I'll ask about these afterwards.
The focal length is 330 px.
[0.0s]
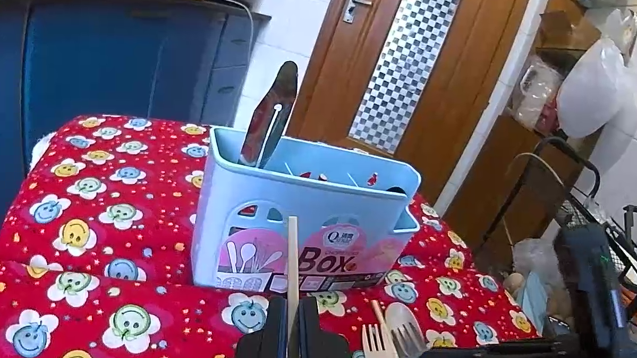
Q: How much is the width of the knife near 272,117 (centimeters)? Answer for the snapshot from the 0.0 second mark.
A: 1.8 cm.
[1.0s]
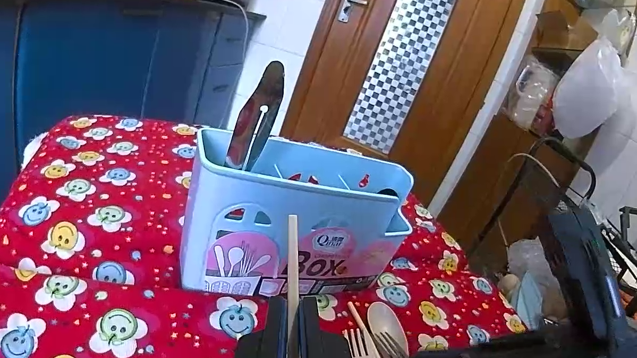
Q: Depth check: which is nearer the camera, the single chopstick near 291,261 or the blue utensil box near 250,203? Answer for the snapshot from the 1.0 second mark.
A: The single chopstick.
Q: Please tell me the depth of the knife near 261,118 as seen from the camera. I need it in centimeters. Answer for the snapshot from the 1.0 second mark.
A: 16.5 cm.
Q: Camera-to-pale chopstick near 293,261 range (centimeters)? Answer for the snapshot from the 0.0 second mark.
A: 13.7 cm.
